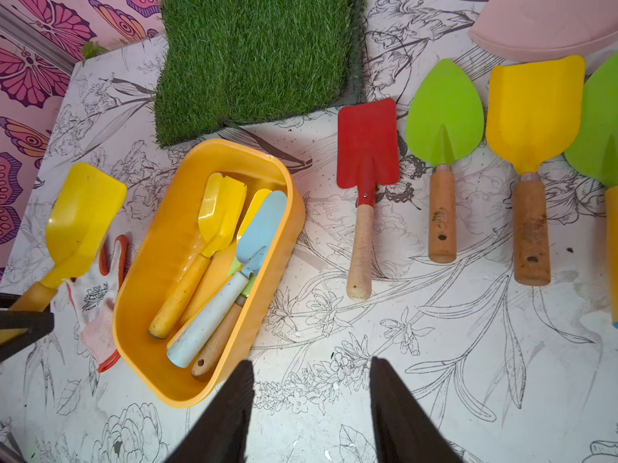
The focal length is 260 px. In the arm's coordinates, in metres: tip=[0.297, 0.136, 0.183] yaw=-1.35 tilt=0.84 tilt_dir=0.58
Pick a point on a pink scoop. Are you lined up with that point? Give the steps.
Pink scoop: pixel (549, 28)
Spot straight below the gripper: (379, 338)
Offset right in the picture ~ 0.184 m
Offset up in the picture ~ 0.270 m
Picture right, in the arm's axes = (cos(yaw), sin(yaw)) = (cos(-1.35), sin(-1.35)) = (0.219, -0.976)
Picture up, in the arm's axes = (-sin(yaw), cos(yaw)) = (0.976, 0.219)
Move = offset right * picture right + offset up * picture up = 0.184 * (0.219, -0.976) + 0.270 * (0.976, 0.219) = (0.304, -0.120) m
Target = tip + move = (0.297, 0.136) + (0.304, -0.120) = (0.601, 0.016) m
Distance to move = sqrt(0.304**2 + (-0.120)**2) = 0.327 m
Lined up (within 0.02 m)? 0.327 >= 0.02, so no
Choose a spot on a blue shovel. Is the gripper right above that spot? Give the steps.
Blue shovel: pixel (262, 224)
Spot straight below the gripper: (379, 338)
Offset right in the picture ~ -0.120 m
Offset up in the picture ~ 0.110 m
Picture right, in the arm's axes = (cos(yaw), sin(yaw)) = (cos(-1.35), sin(-1.35)) = (0.219, -0.976)
Picture up, in the arm's axes = (-sin(yaw), cos(yaw)) = (0.976, 0.219)
Move = offset right * picture right + offset up * picture up = -0.120 * (0.219, -0.976) + 0.110 * (0.976, 0.219) = (0.081, 0.141) m
Target = tip + move = (0.297, 0.136) + (0.081, 0.141) = (0.378, 0.277) m
Distance to move = sqrt(0.081**2 + 0.141**2) = 0.163 m
Lined up (within 0.02 m)? 0.163 >= 0.02, so no
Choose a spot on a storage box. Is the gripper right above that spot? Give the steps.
Storage box: pixel (172, 224)
Spot straight below the gripper: (379, 338)
Offset right in the picture ~ -0.229 m
Offset up in the picture ~ 0.115 m
Picture right, in the arm's axes = (cos(yaw), sin(yaw)) = (cos(-1.35), sin(-1.35)) = (0.219, -0.976)
Picture up, in the arm's axes = (-sin(yaw), cos(yaw)) = (0.976, 0.219)
Move = offset right * picture right + offset up * picture up = -0.229 * (0.219, -0.976) + 0.115 * (0.976, 0.219) = (0.062, 0.249) m
Target = tip + move = (0.297, 0.136) + (0.062, 0.249) = (0.359, 0.385) m
Distance to move = sqrt(0.062**2 + 0.249**2) = 0.257 m
Lined up (within 0.02 m)? 0.257 >= 0.02, so no
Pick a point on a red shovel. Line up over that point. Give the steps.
Red shovel: pixel (366, 144)
Spot straight below the gripper: (379, 338)
Offset right in the picture ~ 0.001 m
Offset up in the picture ~ 0.187 m
Picture right, in the arm's axes = (cos(yaw), sin(yaw)) = (cos(-1.35), sin(-1.35)) = (0.219, -0.976)
Picture up, in the arm's axes = (-sin(yaw), cos(yaw)) = (0.976, 0.219)
Move = offset right * picture right + offset up * picture up = 0.001 * (0.219, -0.976) + 0.187 * (0.976, 0.219) = (0.183, 0.040) m
Target = tip + move = (0.297, 0.136) + (0.183, 0.040) = (0.480, 0.176) m
Distance to move = sqrt(0.183**2 + 0.040**2) = 0.187 m
Already lined up (within 0.02 m)? 0.187 >= 0.02, so no
